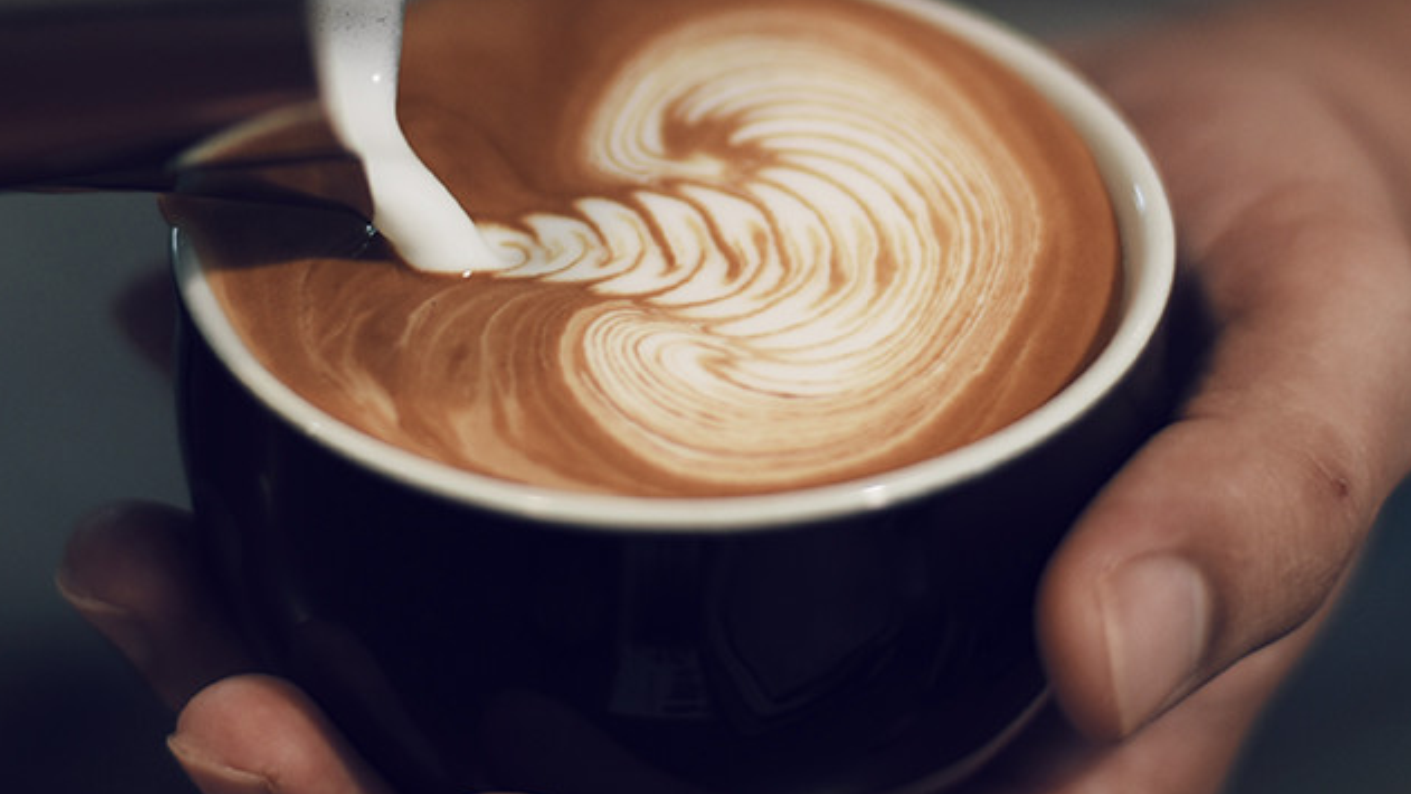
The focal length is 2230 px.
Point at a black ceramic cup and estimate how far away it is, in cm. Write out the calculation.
Position in the image: (680, 591)
Endpoints: (258, 647), (1168, 412)
Size in pixels = √((1168 − 258)² + (647 − 412)²) = 940 px
True size ≈ 9.4 cm
Distance from the camera = focal length × true size / size in pixels = 2230 × 9.4 / 940 = 22.3 cm
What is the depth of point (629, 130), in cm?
27.5
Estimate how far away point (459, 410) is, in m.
0.23
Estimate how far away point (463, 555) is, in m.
0.21
